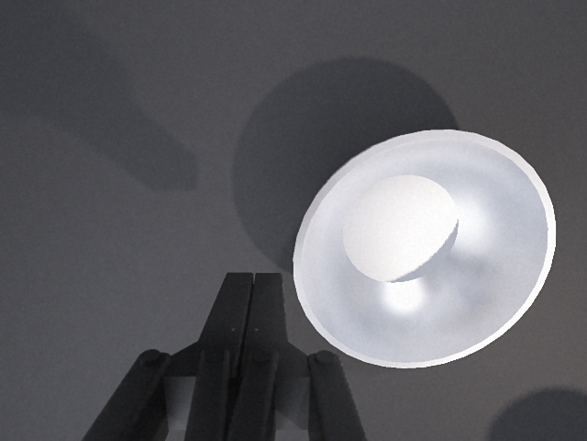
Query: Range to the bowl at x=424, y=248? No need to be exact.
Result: Close to 0.19 m.
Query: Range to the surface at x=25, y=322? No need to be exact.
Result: Close to 0.20 m.
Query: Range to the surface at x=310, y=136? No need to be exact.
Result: Close to 0.17 m.
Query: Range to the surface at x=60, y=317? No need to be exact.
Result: Close to 0.20 m.
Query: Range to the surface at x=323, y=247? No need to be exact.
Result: Close to 0.18 m.
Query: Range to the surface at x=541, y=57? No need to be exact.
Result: Close to 0.17 m.
